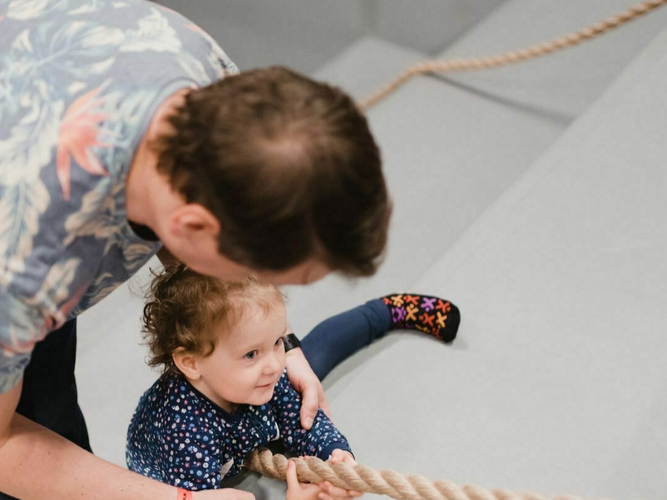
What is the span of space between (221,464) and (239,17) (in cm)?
197

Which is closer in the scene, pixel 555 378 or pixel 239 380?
pixel 239 380

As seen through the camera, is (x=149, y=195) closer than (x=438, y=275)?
Yes

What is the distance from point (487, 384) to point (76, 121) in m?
0.64

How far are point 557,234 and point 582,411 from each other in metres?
0.30

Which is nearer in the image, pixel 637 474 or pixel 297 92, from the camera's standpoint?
pixel 297 92

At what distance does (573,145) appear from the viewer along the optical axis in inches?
54.6

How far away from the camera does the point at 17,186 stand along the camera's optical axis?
547mm

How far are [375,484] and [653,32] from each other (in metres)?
1.42

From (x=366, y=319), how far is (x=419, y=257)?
391 mm

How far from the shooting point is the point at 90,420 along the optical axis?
4.05 ft

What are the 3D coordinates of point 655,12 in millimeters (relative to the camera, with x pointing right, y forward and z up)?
(672, 1982, 497)

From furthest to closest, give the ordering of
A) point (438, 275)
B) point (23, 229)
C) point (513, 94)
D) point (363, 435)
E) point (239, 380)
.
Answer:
point (513, 94) → point (438, 275) → point (363, 435) → point (239, 380) → point (23, 229)

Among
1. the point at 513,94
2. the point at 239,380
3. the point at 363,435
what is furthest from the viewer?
the point at 513,94

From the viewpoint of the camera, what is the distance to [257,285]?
0.81m

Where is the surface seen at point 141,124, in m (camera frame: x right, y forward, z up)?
(-0.12, 0.57, 0.08)

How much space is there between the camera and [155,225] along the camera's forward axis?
0.59 meters

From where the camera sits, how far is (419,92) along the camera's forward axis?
72.8 inches

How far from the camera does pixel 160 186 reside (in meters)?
0.57

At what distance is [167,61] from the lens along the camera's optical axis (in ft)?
2.00

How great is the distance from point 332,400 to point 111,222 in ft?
1.68

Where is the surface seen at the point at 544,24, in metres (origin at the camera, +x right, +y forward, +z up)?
(0.44, 1.96, 0.47)

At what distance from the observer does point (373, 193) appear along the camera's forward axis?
0.56 meters
